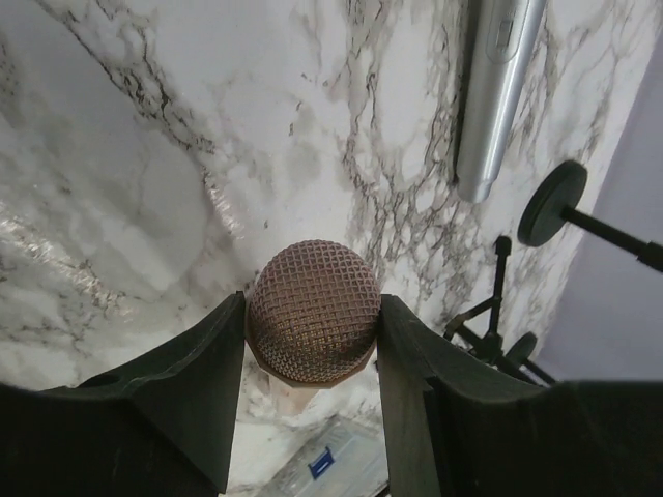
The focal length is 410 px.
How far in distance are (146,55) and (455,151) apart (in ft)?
0.732

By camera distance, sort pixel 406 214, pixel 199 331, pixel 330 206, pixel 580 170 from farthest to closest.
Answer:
1. pixel 580 170
2. pixel 406 214
3. pixel 330 206
4. pixel 199 331

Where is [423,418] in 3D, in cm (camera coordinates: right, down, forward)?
(1.5, 2.9, 7.0)

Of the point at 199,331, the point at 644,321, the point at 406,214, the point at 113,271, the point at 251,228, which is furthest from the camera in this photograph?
the point at 644,321

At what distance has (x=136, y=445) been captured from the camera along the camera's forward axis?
0.058 metres

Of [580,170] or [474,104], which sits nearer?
[474,104]

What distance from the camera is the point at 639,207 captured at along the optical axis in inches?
22.62

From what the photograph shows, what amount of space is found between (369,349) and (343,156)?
13.3cm

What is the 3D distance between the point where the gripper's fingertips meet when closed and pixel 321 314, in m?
0.019

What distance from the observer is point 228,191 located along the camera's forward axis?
0.201 metres

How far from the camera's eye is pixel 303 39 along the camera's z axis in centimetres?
18.1

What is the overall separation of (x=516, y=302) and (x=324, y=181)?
50.0 cm

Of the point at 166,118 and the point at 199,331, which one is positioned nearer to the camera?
the point at 199,331

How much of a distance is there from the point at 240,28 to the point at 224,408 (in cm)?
14.4

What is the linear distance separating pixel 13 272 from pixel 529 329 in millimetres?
829

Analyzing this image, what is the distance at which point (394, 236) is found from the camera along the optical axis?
12.34 inches

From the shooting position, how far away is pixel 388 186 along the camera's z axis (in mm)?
277

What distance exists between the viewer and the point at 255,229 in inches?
8.82

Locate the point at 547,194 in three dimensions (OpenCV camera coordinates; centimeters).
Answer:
(23.0, -6.4, 43.4)

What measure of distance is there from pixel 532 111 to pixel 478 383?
1.123 ft

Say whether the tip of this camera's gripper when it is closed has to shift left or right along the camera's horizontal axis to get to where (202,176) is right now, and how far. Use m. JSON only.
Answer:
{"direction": "left", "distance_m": 0.055}

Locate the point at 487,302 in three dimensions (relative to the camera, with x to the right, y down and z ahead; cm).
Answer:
(17.0, 5.5, 44.8)

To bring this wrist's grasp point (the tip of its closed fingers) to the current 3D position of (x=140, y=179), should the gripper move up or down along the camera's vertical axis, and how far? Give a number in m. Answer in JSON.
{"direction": "up", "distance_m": 0.050}

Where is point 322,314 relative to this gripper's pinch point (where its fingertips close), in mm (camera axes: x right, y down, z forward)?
(3, 1, -19)

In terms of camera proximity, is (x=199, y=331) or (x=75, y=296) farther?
(x=75, y=296)

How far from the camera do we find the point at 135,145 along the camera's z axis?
0.162 m

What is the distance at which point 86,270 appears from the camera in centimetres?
17.7
